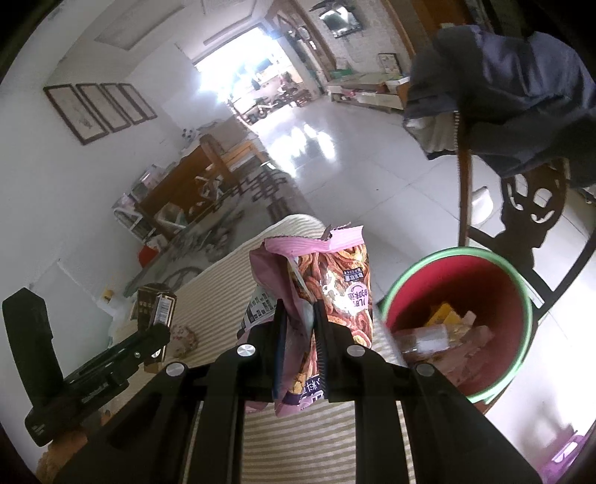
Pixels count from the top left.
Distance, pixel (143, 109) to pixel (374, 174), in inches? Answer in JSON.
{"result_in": 110}
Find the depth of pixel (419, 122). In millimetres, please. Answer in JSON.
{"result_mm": 433}
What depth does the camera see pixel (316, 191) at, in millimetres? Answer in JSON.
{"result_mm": 1867}
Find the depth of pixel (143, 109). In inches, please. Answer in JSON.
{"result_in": 76}
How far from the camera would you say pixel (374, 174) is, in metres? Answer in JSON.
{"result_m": 1.61}
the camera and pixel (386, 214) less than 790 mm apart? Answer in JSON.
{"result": false}
